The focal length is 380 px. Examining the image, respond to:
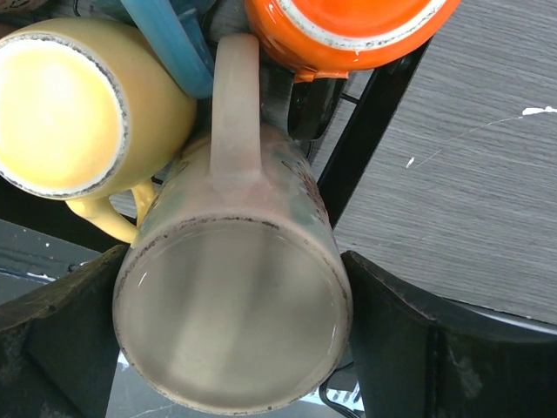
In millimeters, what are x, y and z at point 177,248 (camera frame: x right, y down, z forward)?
(-28, 11, 101)

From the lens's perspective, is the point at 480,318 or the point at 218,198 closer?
the point at 480,318

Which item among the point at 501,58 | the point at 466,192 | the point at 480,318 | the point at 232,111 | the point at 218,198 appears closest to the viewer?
the point at 480,318

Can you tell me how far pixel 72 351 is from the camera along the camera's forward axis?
0.295ft

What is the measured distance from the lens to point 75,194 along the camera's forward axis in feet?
0.431

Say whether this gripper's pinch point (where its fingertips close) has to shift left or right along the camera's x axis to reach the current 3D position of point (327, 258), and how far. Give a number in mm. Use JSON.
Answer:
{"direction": "right", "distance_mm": 31}

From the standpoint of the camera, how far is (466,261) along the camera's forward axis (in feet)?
1.001

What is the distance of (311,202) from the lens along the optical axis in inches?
5.34

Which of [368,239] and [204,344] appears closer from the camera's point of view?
[204,344]

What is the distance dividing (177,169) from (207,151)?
15mm

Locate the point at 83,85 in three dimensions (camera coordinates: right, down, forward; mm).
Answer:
(-64, -41, 119)

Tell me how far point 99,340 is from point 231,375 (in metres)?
0.042

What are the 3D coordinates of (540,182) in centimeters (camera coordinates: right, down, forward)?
(18.7, -1.9, 28.6)

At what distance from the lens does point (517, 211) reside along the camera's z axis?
0.961ft

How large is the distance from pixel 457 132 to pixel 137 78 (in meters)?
0.219

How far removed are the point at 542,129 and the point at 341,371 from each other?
0.779 ft

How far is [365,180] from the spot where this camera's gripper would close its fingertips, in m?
0.155

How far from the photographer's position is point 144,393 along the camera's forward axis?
0.328 metres

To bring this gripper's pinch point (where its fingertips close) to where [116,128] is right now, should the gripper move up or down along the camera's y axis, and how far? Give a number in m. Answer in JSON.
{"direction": "up", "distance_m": 0.048}

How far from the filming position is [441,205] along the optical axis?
0.940 ft

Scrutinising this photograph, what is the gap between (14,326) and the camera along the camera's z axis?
6.9 cm

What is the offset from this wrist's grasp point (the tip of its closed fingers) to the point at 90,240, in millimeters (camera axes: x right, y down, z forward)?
(-92, -1, 61)

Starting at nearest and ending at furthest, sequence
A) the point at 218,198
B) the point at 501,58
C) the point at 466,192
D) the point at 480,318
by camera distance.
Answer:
1. the point at 480,318
2. the point at 218,198
3. the point at 501,58
4. the point at 466,192

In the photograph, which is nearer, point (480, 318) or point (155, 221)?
point (480, 318)

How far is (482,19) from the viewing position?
9.60 inches

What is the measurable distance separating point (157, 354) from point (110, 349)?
1.8 centimetres

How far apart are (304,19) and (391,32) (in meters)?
0.032
